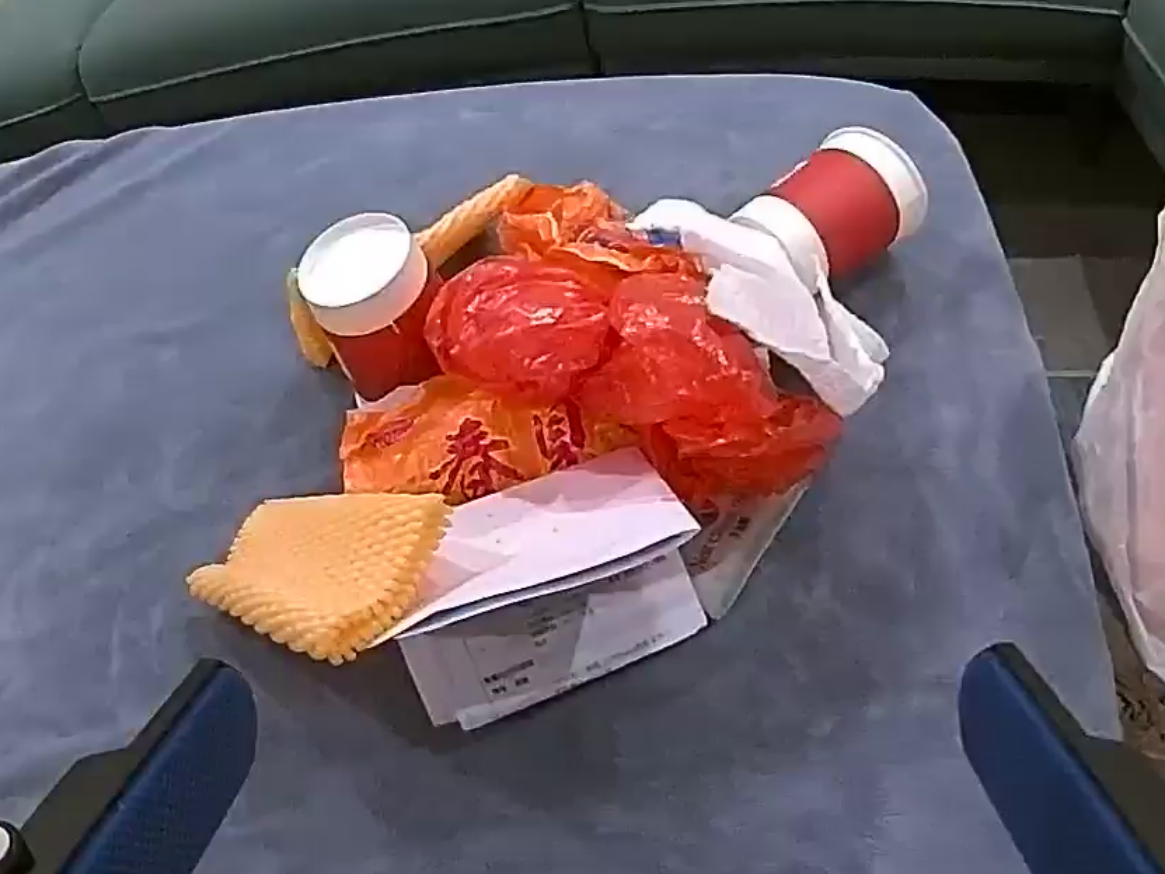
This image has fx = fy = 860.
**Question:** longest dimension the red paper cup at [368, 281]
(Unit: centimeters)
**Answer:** Looks like 7.6 centimeters.

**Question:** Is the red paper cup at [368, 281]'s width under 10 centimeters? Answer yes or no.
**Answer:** yes

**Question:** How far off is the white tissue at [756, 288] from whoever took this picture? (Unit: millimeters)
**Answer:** I'd estimate 292 millimeters.

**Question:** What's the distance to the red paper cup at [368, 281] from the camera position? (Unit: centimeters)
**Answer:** I'd estimate 33.1 centimeters.

